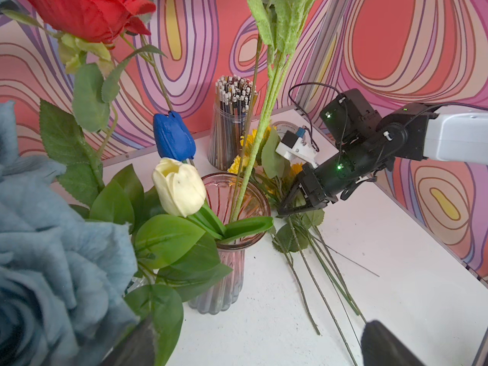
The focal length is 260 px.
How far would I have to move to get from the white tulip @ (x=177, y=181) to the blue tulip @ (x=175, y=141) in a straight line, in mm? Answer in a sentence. A straight line from the white tulip @ (x=177, y=181) to the blue tulip @ (x=175, y=141) would be 61 millimetres long.
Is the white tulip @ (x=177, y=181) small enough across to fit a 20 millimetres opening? nope
